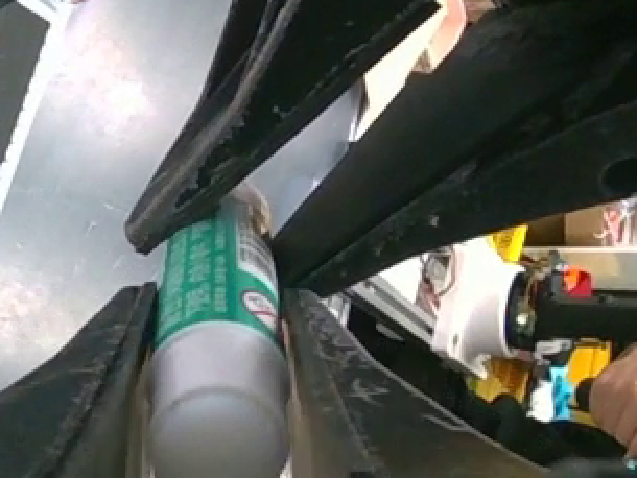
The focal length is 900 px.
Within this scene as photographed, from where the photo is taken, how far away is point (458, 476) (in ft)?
0.245

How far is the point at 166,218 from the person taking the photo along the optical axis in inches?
5.93

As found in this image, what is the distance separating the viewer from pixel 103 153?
58.1 centimetres

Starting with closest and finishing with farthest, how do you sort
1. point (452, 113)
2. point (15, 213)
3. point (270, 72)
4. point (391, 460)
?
point (391, 460) → point (270, 72) → point (452, 113) → point (15, 213)

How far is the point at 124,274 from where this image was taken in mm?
612

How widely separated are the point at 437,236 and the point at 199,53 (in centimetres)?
54.8

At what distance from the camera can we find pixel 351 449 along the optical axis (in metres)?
0.082

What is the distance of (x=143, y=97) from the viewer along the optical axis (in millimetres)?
611

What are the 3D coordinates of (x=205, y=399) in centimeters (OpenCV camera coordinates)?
(-1.3, 1.9, 10.5)

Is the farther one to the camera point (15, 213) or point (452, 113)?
point (15, 213)

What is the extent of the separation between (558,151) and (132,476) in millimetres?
70

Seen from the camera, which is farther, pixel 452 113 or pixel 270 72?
pixel 452 113

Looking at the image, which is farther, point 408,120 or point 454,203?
point 408,120

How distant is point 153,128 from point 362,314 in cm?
39.6

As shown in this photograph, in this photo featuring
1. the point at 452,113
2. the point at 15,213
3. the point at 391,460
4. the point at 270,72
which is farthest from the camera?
the point at 15,213

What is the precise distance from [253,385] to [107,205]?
0.500m

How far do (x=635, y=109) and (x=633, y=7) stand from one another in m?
0.022

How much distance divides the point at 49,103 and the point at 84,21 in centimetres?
6.0

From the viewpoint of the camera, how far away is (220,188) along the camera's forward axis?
5.70 inches

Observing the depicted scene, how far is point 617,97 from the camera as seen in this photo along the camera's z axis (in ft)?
0.383

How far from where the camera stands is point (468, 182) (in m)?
0.133

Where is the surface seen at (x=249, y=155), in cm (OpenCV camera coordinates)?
(-1.1, -1.3, 13.8)

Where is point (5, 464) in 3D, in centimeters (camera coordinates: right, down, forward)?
(-2.6, 1.9, 7.4)
